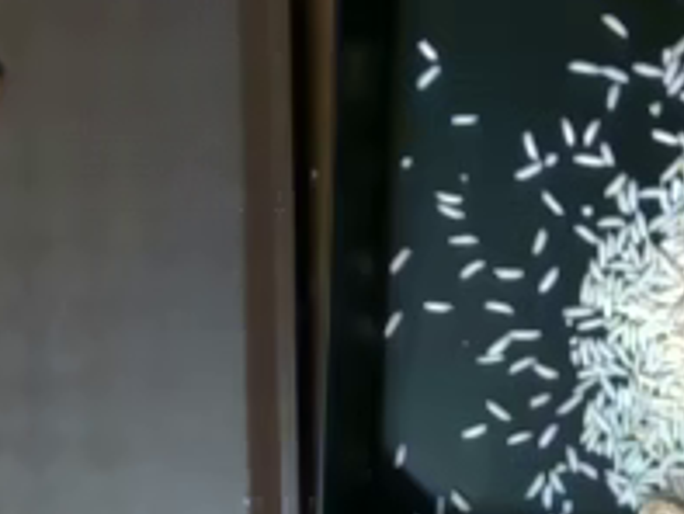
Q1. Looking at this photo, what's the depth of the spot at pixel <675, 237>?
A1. Roughly 26.6 centimeters from the viewpoint.

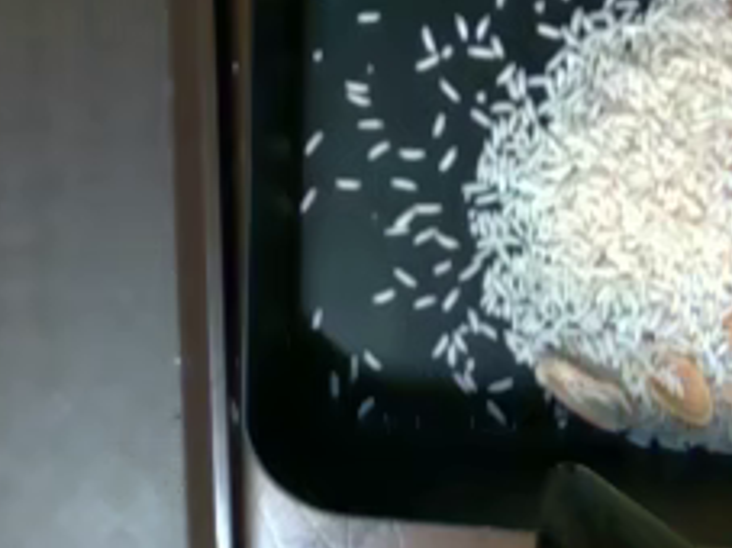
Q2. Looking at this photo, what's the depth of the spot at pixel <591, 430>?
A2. Roughly 29.3 centimeters from the viewpoint.

